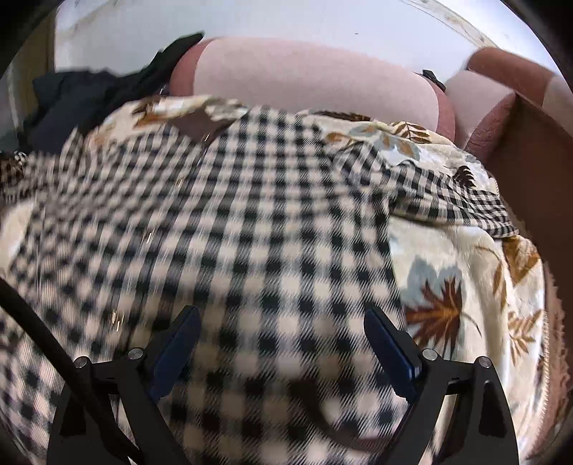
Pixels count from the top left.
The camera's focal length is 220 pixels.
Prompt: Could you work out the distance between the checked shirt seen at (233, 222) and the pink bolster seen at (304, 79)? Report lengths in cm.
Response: 42.4 centimeters.

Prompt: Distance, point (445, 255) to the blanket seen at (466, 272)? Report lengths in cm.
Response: 3.4 centimeters.

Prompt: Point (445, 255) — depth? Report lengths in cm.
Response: 20.9 centimeters.

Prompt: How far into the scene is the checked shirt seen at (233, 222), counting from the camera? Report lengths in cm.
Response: 19.5 centimeters.

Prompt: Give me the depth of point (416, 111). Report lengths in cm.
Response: 40.5 centimeters.

